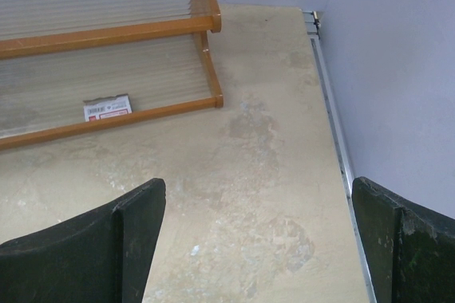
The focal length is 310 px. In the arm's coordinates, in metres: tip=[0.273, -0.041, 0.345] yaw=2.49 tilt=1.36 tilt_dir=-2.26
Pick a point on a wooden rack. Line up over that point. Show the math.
Wooden rack: at (65, 36)
Spot straight below the gripper: (225, 264)
Error right in the image ≈ -0.212 m
Error up in the image ≈ 0.240 m
Image right, in the arm's axes = (cos(yaw), sin(yaw)) = (cos(2.49), sin(2.49)) = (-0.795, 0.606)
Image up, in the arm's axes = (-sin(yaw), cos(yaw)) = (-0.606, -0.795)
Move = error right × image right + error up × image up = -0.212 × (-0.795, 0.606) + 0.240 × (-0.606, -0.795) = (0.023, -0.319) m
Goal = tip + move = (0.273, -0.041) + (0.023, -0.319) = (0.296, -0.360) m
Distance to move = √(0.023² + (-0.319)²) = 0.320 m
Lined up before the move (within 0.02 m)? 0.320 ≥ 0.02, so no
